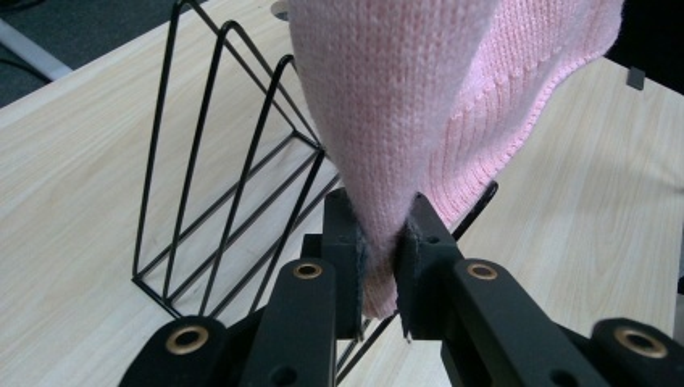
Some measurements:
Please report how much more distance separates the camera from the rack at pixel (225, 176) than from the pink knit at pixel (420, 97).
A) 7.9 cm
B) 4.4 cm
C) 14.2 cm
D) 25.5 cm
D
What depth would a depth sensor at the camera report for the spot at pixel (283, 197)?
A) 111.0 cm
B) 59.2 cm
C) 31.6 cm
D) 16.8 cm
C
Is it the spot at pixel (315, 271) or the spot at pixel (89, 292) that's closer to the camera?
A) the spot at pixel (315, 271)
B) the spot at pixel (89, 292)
A
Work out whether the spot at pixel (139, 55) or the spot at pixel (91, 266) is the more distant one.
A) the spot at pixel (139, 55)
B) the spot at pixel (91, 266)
A
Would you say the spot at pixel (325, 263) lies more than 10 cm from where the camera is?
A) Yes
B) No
B
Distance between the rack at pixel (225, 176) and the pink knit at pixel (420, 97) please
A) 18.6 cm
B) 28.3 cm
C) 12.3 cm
B
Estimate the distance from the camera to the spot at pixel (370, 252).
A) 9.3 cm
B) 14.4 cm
A
